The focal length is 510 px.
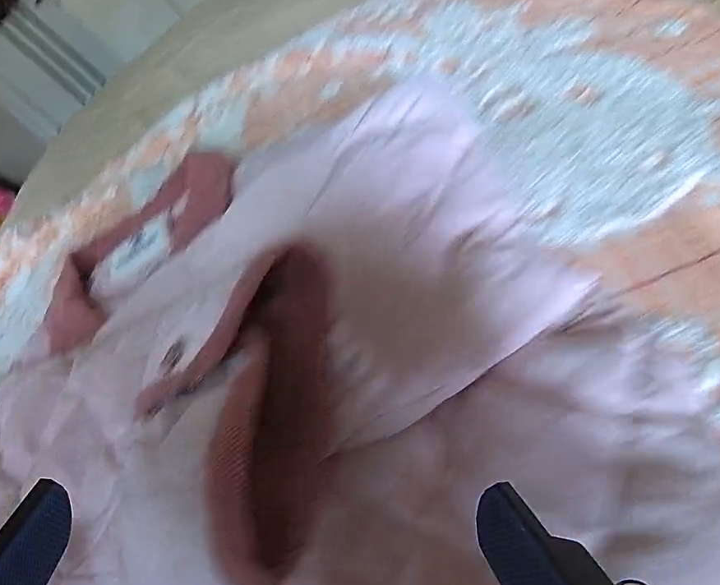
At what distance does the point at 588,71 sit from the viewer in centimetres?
29.8

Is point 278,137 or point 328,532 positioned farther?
point 278,137

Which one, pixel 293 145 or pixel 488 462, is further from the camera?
pixel 293 145

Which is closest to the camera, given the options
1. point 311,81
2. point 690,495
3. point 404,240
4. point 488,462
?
point 690,495

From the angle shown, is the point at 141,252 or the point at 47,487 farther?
the point at 141,252

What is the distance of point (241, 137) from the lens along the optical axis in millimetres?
500

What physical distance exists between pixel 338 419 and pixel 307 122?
1.097ft

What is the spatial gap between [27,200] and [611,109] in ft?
3.989

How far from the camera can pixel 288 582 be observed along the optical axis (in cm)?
17.3

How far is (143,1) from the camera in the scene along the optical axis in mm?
2038

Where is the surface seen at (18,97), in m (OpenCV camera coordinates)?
(-2.177, -1.388, 2.610)

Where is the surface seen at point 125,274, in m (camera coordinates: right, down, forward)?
(-0.207, -0.020, 0.415)

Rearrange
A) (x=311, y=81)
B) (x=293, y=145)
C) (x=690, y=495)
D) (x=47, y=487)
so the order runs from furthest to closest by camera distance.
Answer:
(x=311, y=81), (x=293, y=145), (x=690, y=495), (x=47, y=487)

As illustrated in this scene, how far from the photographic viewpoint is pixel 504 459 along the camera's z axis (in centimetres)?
16.0

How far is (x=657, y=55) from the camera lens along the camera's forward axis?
0.902ft

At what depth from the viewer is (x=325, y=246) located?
0.234 metres

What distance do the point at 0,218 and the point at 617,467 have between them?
7.740ft

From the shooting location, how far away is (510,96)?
0.324 m

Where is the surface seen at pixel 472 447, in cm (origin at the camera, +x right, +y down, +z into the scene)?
(4.1, 5.4, 17.2)

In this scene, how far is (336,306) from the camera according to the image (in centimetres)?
20.8

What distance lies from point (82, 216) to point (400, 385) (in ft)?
1.989

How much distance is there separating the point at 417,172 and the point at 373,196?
0.079 ft

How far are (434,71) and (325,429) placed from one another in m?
0.321
